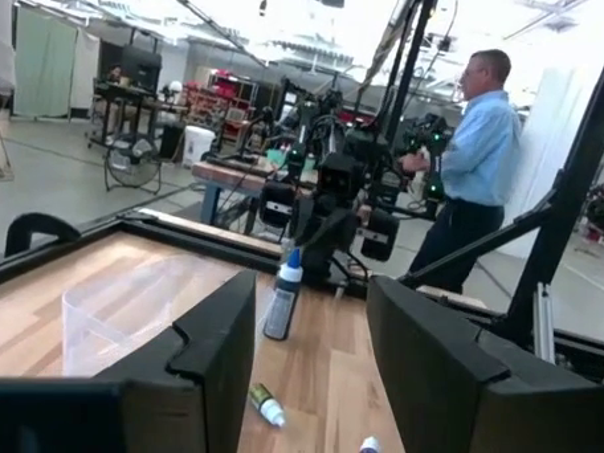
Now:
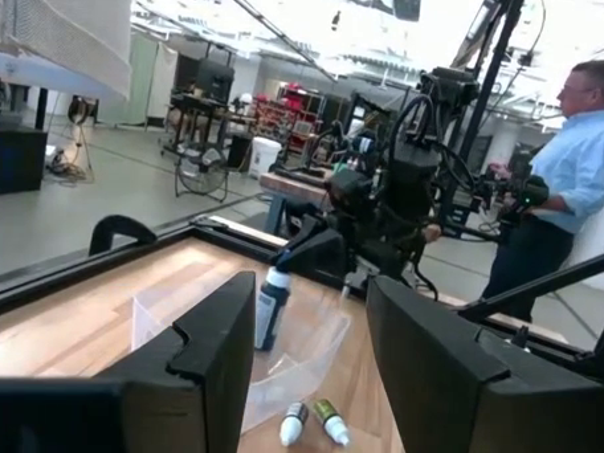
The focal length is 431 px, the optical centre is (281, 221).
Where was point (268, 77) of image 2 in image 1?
[197, 64]
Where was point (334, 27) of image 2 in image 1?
[262, 12]
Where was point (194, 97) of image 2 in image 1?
[120, 86]
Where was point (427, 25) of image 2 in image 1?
[352, 11]
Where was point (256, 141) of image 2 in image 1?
[188, 130]
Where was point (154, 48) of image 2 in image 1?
[73, 34]
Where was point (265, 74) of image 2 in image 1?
[194, 61]
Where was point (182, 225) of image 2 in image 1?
[108, 220]
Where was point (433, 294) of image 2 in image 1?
[363, 272]
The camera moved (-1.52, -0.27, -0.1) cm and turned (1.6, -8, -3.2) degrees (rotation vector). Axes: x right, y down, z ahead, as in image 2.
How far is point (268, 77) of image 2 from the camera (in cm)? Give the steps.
In image 1: (197, 64)
Lens distortion: small
Corrected for the turn = (197, 64) rotated by (-1.6, 8, 3.2) degrees = (267, 77)
Parallax in x = 267 − 268 = -1 px, too small to triangulate
Estimated depth ≈ 568.1 cm
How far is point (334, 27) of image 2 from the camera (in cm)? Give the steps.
In image 1: (262, 12)
Lens distortion: small
Corrected for the turn = (262, 12) rotated by (-1.6, 8, 3.2) degrees = (333, 27)
Parallax in x = 333 − 334 = -1 px, too small to triangulate
Estimated depth ≈ 519.9 cm
